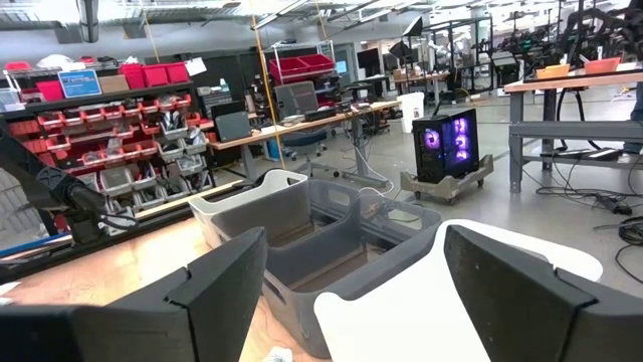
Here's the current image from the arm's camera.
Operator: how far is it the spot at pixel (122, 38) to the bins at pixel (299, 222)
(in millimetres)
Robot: 4317 millimetres
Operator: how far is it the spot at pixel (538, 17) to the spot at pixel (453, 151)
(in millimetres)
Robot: 3108 millimetres
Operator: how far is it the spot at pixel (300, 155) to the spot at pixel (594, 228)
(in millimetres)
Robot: 2398 millimetres
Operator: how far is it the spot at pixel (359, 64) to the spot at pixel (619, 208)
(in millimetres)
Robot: 3284 millimetres
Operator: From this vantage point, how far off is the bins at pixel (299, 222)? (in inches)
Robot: 23.2 inches
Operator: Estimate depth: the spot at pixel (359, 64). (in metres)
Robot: 4.334 metres
